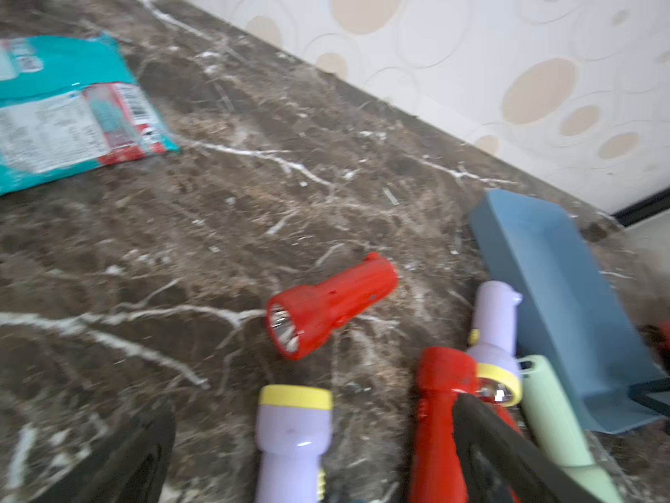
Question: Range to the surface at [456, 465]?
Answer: 20.4 cm

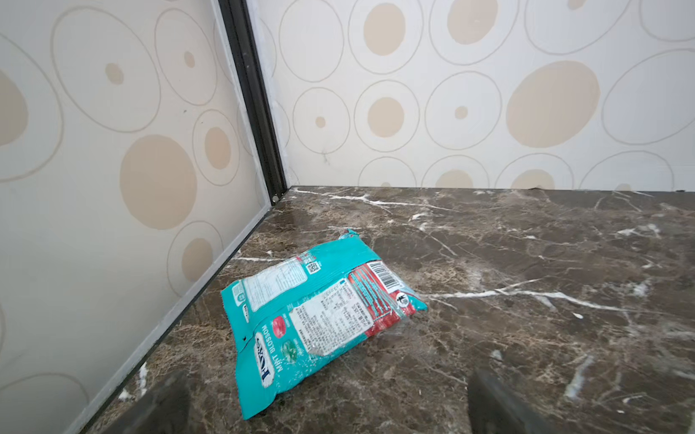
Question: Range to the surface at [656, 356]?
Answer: 21.5 cm

